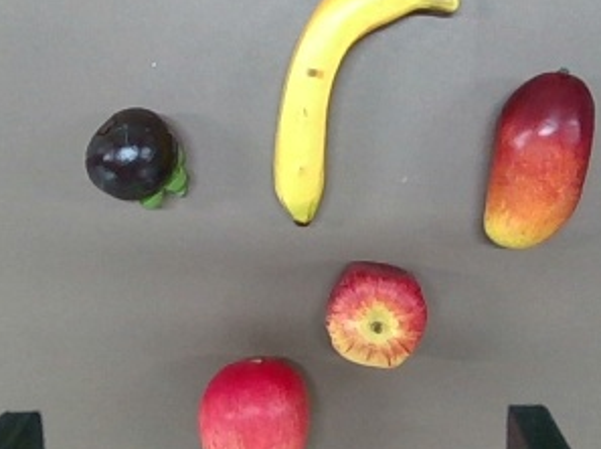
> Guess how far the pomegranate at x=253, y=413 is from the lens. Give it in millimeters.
Approx. 509 mm.
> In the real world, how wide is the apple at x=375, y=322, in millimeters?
Approx. 64 mm.
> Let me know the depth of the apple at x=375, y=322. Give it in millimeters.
Approx. 506 mm.
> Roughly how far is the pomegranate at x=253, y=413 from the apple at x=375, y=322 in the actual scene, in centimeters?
Approx. 9.9 cm.
